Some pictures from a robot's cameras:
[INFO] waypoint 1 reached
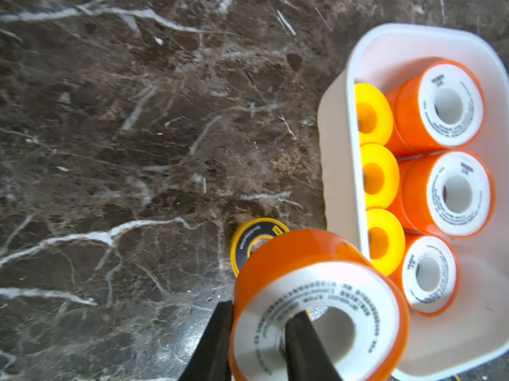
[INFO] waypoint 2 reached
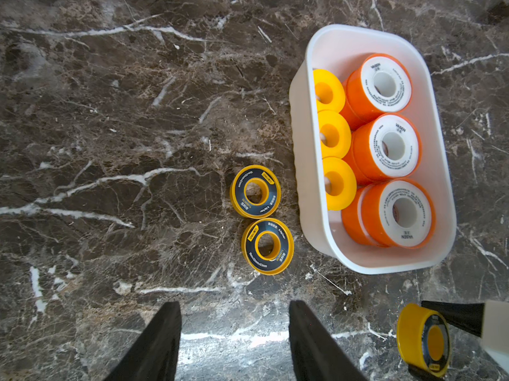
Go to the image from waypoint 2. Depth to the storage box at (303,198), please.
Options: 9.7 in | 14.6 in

9.7 in

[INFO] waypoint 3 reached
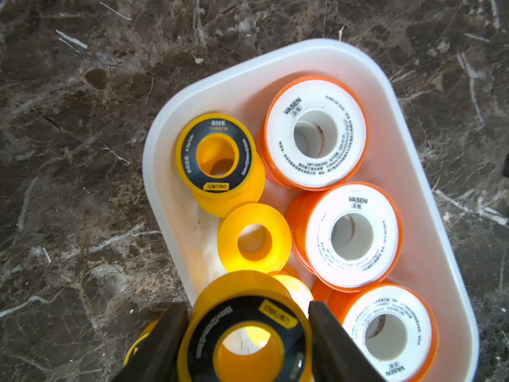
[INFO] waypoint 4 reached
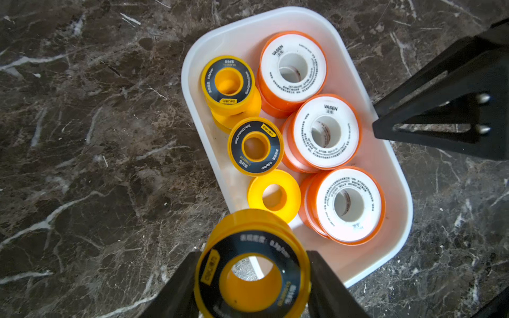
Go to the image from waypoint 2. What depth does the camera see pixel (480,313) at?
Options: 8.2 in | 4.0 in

8.2 in

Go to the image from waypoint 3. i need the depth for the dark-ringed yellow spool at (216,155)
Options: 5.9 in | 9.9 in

5.9 in

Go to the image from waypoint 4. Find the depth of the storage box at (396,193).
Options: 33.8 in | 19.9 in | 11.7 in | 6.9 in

6.9 in

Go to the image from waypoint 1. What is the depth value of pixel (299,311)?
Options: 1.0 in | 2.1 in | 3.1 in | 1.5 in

3.1 in

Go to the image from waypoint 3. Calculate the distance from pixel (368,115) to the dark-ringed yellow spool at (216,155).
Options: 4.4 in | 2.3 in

4.4 in

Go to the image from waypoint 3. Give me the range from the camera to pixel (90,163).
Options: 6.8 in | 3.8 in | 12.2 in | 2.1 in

6.8 in

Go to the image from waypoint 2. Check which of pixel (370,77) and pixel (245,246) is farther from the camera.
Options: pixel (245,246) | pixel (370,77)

pixel (370,77)

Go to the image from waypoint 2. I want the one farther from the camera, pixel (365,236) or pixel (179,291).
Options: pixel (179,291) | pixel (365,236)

pixel (365,236)

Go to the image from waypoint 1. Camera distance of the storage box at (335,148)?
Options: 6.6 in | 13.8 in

6.6 in

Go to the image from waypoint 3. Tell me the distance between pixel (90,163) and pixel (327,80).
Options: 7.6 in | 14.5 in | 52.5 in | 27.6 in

7.6 in

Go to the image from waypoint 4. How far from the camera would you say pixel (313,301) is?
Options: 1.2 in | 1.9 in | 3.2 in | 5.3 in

3.2 in

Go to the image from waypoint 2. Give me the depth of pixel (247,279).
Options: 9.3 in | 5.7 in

9.3 in

